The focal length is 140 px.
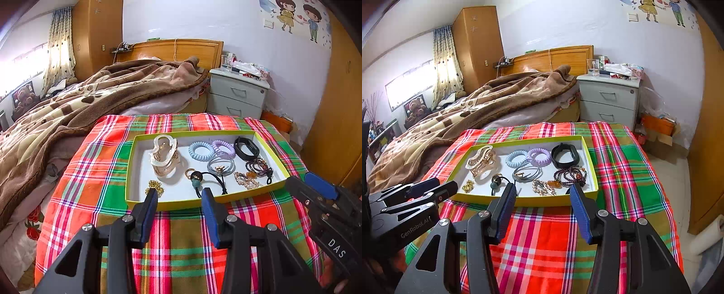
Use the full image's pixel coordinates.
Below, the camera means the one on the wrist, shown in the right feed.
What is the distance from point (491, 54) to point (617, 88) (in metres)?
1.894

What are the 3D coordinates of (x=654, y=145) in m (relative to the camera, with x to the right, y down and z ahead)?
(0.864, -0.047, 0.817)

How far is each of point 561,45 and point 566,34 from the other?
13.4cm

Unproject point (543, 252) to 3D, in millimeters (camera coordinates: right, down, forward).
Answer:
(1, 132, 148)

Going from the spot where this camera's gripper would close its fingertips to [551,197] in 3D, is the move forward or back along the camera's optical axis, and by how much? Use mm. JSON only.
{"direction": "forward", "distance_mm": 55}

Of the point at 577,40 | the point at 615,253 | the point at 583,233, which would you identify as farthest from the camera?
the point at 577,40

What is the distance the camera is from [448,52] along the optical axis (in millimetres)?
1581

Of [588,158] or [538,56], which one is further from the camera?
[538,56]

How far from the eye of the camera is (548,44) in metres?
1.253

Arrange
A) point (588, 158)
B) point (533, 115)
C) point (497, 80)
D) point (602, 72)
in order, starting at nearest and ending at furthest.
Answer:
point (588, 158) → point (533, 115) → point (602, 72) → point (497, 80)

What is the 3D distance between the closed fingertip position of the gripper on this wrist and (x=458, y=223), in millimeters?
82

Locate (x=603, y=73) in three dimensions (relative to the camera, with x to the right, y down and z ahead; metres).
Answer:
(0.433, -0.551, 0.801)

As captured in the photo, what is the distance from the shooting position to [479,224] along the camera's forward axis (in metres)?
0.065

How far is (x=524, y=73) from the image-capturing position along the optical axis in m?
1.269

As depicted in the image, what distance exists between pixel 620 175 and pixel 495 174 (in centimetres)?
24.5

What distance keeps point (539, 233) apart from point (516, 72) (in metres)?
1.946

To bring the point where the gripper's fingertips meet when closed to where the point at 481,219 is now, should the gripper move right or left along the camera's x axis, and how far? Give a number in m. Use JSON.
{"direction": "left", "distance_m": 0.036}

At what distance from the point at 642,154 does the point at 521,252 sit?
1.011 ft

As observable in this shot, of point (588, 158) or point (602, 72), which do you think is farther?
point (602, 72)

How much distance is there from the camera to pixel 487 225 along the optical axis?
0.226 feet

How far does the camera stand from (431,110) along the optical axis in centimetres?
172.5

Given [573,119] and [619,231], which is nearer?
[619,231]

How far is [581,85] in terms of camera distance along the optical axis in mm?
806

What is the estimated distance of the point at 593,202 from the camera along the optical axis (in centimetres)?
8.9

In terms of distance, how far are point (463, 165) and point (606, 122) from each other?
0.412 meters

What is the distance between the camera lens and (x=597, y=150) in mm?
295

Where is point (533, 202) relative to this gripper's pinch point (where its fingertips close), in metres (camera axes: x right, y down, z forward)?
(-0.013, 0.039, 0.068)
